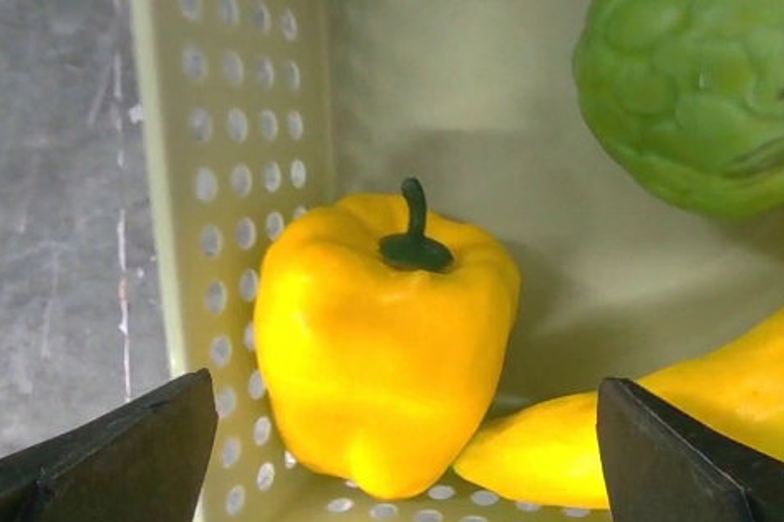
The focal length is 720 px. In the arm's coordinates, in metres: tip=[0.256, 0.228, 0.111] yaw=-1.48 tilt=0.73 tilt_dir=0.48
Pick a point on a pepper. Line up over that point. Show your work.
Pepper: at (388, 287)
Spot straight below the gripper: (446, 357)
Error right in the image: about -0.015 m
Error up in the image: about 0.016 m
Image right, in the arm's axes = (cos(yaw), sin(yaw)) = (cos(-1.48), sin(-1.48)) = (0.091, -0.996)
Image up, in the arm's axes = (-sin(yaw), cos(yaw)) = (0.996, 0.091)
Move = error right * image right + error up * image up = -0.015 * (0.091, -0.996) + 0.016 * (0.996, 0.091) = (0.015, 0.016) m
Target = tip + move = (0.256, 0.228) + (0.015, 0.016) = (0.271, 0.244) m
Length of the move = sqrt(0.015^2 + 0.016^2) = 0.022 m
Lined up to begin with (within 0.02 m)? 0.022 >= 0.02, so no
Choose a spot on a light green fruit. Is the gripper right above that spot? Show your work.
Light green fruit: at (730, 47)
Spot straight below the gripper: (446, 357)
Error right in the image: about 0.059 m
Error up in the image: about 0.070 m
Image right, in the arm's axes = (cos(yaw), sin(yaw)) = (cos(-1.48), sin(-1.48)) = (0.091, -0.996)
Image up, in the arm's axes = (-sin(yaw), cos(yaw)) = (0.996, 0.091)
Move = error right * image right + error up * image up = 0.059 * (0.091, -0.996) + 0.070 * (0.996, 0.091) = (0.075, -0.052) m
Target = tip + move = (0.256, 0.228) + (0.075, -0.052) = (0.331, 0.176) m
Length of the move = sqrt(0.075^2 + (-0.052)^2) = 0.091 m
Lined up (within 0.02 m)? 0.091 >= 0.02, so no
